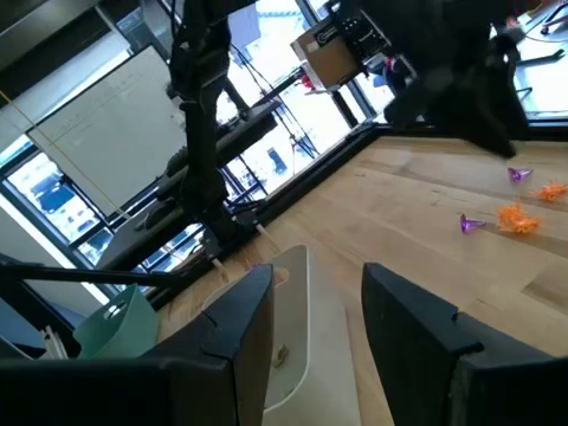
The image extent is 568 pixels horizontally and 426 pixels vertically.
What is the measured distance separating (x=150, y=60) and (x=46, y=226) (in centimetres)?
178.0

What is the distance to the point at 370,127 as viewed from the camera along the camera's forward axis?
31.66 inches

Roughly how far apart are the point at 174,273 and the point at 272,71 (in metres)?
3.084

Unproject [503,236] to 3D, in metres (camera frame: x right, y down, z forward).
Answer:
(0.200, 0.021, 0.346)

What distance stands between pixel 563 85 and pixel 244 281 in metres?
2.883

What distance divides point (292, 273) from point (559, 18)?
12.477 feet

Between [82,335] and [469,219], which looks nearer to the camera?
[469,219]

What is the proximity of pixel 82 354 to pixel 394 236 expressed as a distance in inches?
21.85

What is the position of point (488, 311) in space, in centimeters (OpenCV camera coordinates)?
(15.6, 7.6, 29.1)

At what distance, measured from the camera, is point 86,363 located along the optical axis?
35mm

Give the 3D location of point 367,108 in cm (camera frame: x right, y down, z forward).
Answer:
(72.1, -90.4, 330.7)

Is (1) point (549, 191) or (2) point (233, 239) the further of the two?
(2) point (233, 239)

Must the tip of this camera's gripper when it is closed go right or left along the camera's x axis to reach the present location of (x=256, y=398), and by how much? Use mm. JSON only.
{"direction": "left", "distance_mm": 17}

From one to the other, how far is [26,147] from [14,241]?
0.856m

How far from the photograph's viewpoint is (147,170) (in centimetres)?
343.9

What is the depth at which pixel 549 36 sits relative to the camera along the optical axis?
3.018 meters

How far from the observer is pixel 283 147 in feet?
11.419

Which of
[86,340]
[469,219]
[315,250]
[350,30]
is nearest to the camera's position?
[469,219]

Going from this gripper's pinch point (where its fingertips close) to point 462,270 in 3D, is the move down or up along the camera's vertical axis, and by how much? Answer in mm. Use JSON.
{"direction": "down", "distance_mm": 33}

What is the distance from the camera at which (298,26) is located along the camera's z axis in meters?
3.459

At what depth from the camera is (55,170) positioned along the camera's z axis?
343.9 centimetres

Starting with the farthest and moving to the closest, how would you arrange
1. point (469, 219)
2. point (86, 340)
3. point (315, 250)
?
point (86, 340)
point (315, 250)
point (469, 219)

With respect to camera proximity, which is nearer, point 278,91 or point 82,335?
point 82,335

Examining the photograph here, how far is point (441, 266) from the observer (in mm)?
362

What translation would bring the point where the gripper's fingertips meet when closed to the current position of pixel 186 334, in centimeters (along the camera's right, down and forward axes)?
(-2.8, 0.2, -4.4)

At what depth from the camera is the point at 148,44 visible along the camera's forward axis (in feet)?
10.645

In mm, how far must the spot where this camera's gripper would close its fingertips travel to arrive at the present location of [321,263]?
404
